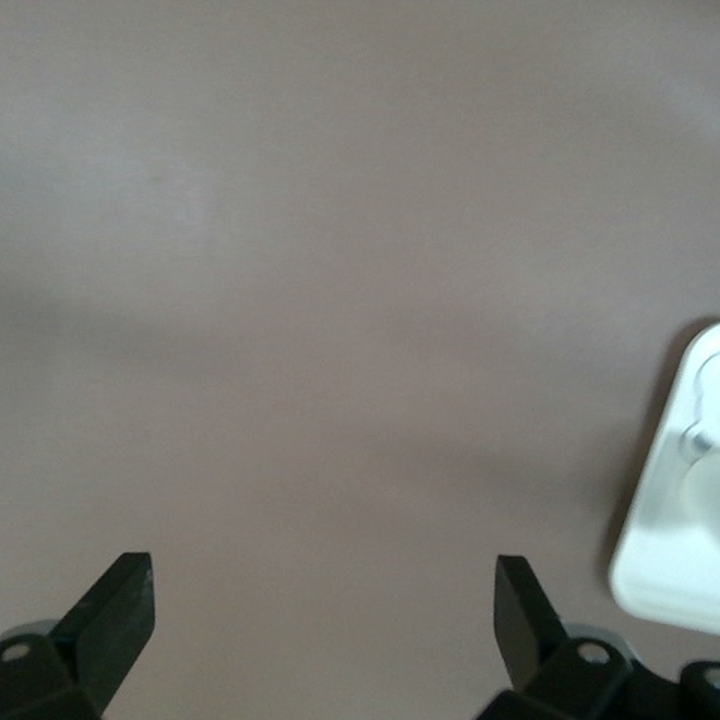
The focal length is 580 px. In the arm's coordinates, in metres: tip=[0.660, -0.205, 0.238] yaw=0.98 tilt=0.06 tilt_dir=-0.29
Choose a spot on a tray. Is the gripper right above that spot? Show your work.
Tray: at (671, 525)
Where the gripper would land: (338, 405)
Error right in the picture ~ 0.235 m
Error up in the picture ~ -0.093 m
Picture right, in the arm's axes = (cos(yaw), sin(yaw)) = (cos(0.98), sin(0.98)) = (0.557, 0.830)
Picture up, in the arm's axes = (-sin(yaw), cos(yaw)) = (-0.830, 0.557)
Move = error right * picture right + error up * picture up = 0.235 * (0.557, 0.830) + (-0.093) * (-0.830, 0.557) = (0.208, 0.143) m
Goal = tip + move = (0.660, -0.205) + (0.208, 0.143) = (0.868, -0.062) m
Distance to move = sqrt(0.208**2 + 0.143**2) = 0.252 m
Lined up (within 0.02 m)? 0.252 >= 0.02, so no
